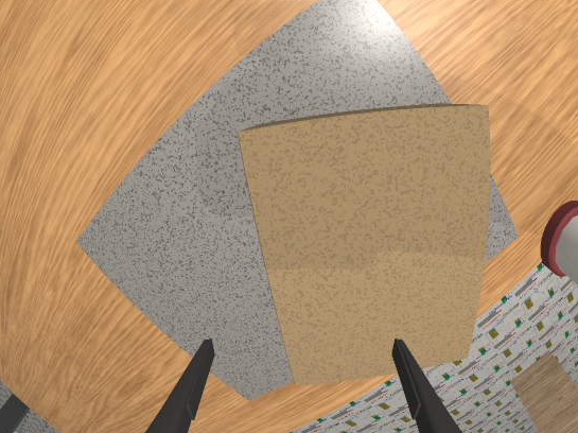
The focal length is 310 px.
<question>Answer this for the image: the box seen at column 371, row 234 closer to the camera than pixel column 355, row 403?</question>
<answer>Yes</answer>
<question>How far does pixel column 163, row 211 lie from the point of view of this shot?</question>
<answer>0.287 meters</answer>
<question>Of pixel column 514, row 383 and pixel column 457, row 354, which is a longer way from the camera?</question>
<answer>Pixel column 514, row 383</answer>
<question>Which of pixel column 546, row 342 or pixel column 536, row 6 is the shorter distance from the camera?</question>
<answer>Pixel column 536, row 6</answer>
<question>How far off is pixel column 465, row 296 from whoever took this picture?</question>
<answer>0.206 meters</answer>
<question>If you stretched a string from the box seen at column 371, row 234 straight to pixel column 546, row 342, how long would it be?</question>
<answer>1.649 meters</answer>
